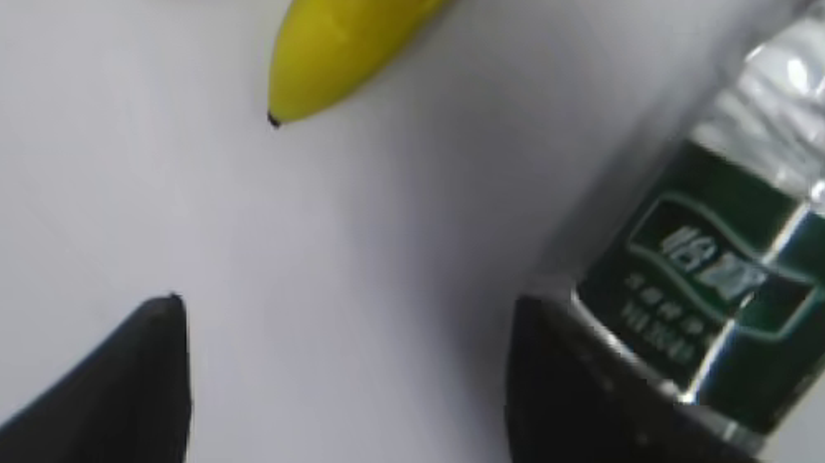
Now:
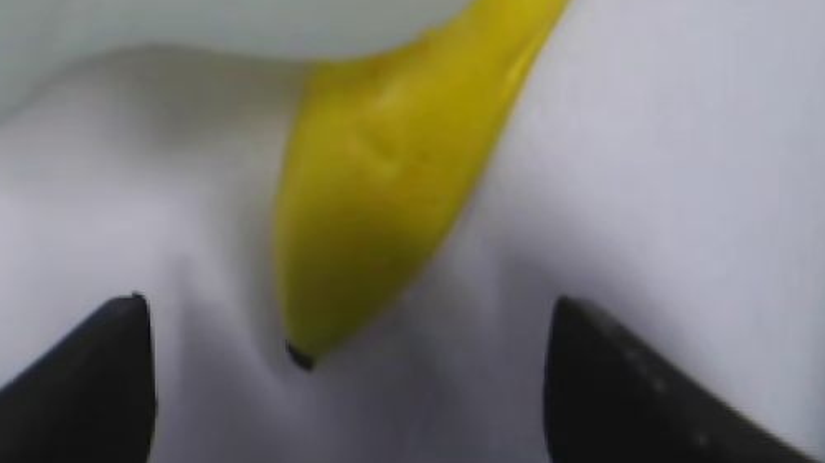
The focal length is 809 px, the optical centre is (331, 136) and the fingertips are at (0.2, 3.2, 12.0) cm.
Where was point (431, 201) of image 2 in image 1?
[364, 60]
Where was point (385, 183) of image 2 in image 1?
[339, 44]
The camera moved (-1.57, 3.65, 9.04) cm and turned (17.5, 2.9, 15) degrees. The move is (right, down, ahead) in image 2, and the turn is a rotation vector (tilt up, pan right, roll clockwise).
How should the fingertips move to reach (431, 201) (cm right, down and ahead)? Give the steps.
Same point in image 1: (364, 60)
Lens distortion: small
With the camera's turn undone = (364, 60) rotated by (-17.5, -2.9, -15) degrees = (335, 306)
Shift in y = 306 - 201 = 105 px
Pixels from centre = 306 - 136 = 170 px
Depth = (focal length * move down - pixels from centre * move ahead) / shift = (809 * 3.65 - 170 * 9.04) / 105 = (2952.85 - 1536.8) / 105 = 1416.05 / 105 = 13.5 cm
Right of the camera = (x - centre x) * depth / focal length = (431 - 331) * 13.5 / 809 = 1.7 cm
Down from the camera = (y - centre y) * depth / focal length = (201 - 136) * 13.5 / 809 = 1.1 cm
From the fingertips = (right, down, depth) - fingertips = (1.7, 1.1, 13.5) - (0.2, 3.2, 12.0) = (1.5, -2.1, 1.5) cm
Is that point where the fingertips would close? no
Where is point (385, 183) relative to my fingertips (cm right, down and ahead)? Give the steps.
Same point in image 1: (339, 44)
Lens distortion: small
With the camera's turn undone = (339, 44) rotated by (-17.5, -2.9, -15) degrees = (306, 297)
Shift in y = 297 - 183 = 114 px
Pixels from centre = 297 - 136 = 161 px
Depth = (focal length * move down - pixels from centre * move ahead) / shift = (809 * 3.65 - 161 * 9.04) / 114 = (2952.85 - 1455.44) / 114 = 1497.41 / 114 = 13.1 cm
Right of the camera = (x - centre x) * depth / focal length = (385 - 331) * 13.1 / 809 = 0.9 cm
Down from the camera = (y - centre y) * depth / focal length = (183 - 136) * 13.1 / 809 = 0.8 cm
From the fingertips = (right, down, depth) - fingertips = (0.9, 0.8, 13.1) - (0.2, 3.2, 12.0) = (0.7, -2.4, 1.1) cm
Is that point where the fingertips would close? no
